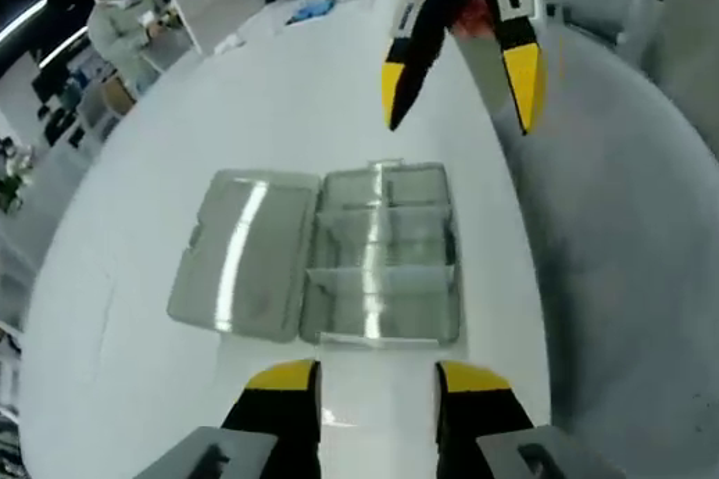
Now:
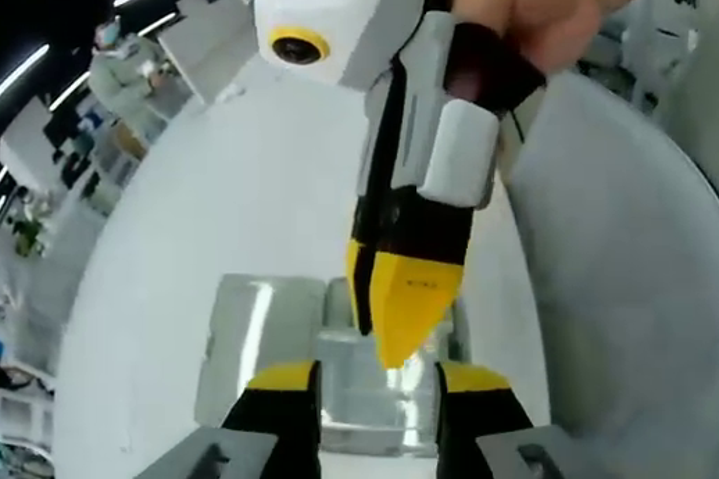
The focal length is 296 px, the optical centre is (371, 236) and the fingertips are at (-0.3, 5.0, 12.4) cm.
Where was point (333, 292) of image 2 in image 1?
[329, 186]
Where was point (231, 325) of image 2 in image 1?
[220, 216]
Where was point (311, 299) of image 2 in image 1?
[305, 193]
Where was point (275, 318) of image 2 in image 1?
[267, 210]
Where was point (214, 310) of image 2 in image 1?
[204, 202]
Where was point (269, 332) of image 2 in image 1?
[260, 222]
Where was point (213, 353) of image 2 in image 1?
[197, 242]
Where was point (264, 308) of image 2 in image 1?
[256, 202]
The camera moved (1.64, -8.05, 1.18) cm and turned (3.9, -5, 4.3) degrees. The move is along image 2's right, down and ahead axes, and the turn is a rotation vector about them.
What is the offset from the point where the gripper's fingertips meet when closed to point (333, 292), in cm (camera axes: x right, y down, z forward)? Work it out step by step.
In image 1: (329, 186)
Lens distortion: small
With the camera's turn undone = (329, 186) rotated by (-3.9, 5, -4.3) degrees = (353, 209)
Shift in y = 209 - 292 = -83 px
Pixels from centre = 209 - 236 = -27 px
Depth = (focal length * move down - pixels from centre * move ahead) / shift = (296 * (-8.05) - (-27) * 1.18) / (-83) = (-2382.8 - (-31.86)) / (-83) = -2350.94 / (-83) = 28.3 cm
Right of the camera = (x - centre x) * depth / focal length = (333 - 371) * 28.3 / 296 = -3.6 cm
Down from the camera = (y - centre y) * depth / focal length = (292 - 236) * 28.3 / 296 = 5.4 cm
From the fingertips = (right, down, depth) - fingertips = (-3.6, 5.4, 28.3) - (-0.3, 5.0, 12.4) = (-3.3, 0.4, 15.9) cm
Would the fingertips close on that exact spot? no
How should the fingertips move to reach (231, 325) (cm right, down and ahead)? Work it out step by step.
In image 1: (220, 216)
Lens distortion: too large to triangulate
Depth: about 26.4 cm
Right of the camera: about -14.1 cm
Down from the camera: about 9.0 cm
From the fingertips = (right, down, depth) - fingertips = (-14.1, 9.0, 26.4) - (-0.3, 5.0, 12.4) = (-13.8, 4.0, 14.0) cm
Would the fingertips close on that exact spot? no
